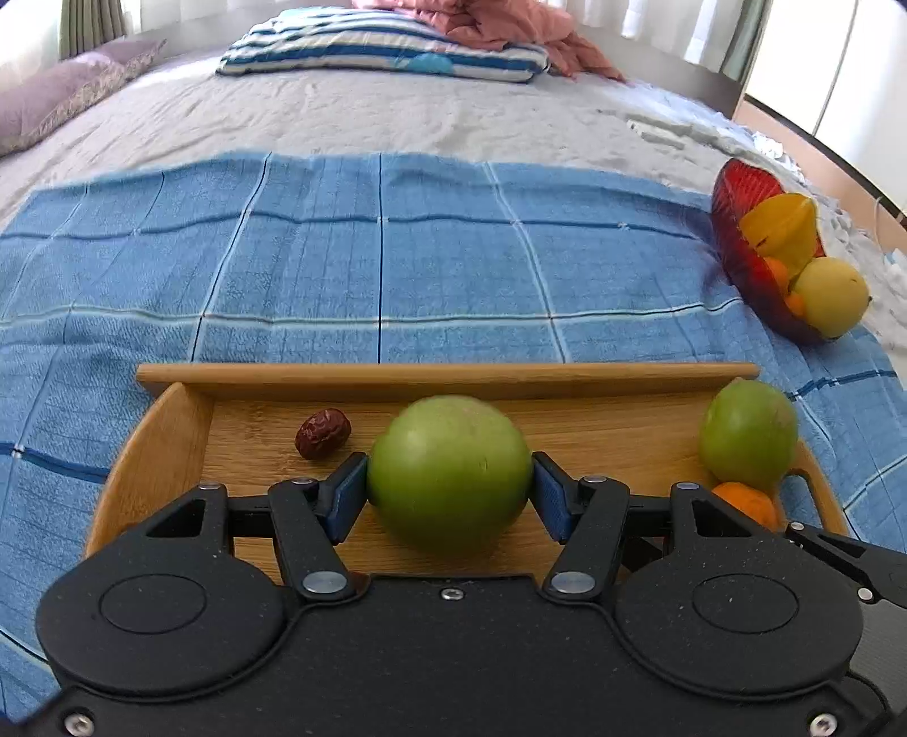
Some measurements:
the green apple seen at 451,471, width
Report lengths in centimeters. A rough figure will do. 5 cm.
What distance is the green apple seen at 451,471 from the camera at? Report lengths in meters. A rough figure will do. 0.12 m.
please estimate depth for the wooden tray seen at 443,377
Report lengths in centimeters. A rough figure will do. 20 cm.
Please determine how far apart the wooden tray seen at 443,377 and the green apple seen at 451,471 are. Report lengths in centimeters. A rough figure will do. 8 cm.
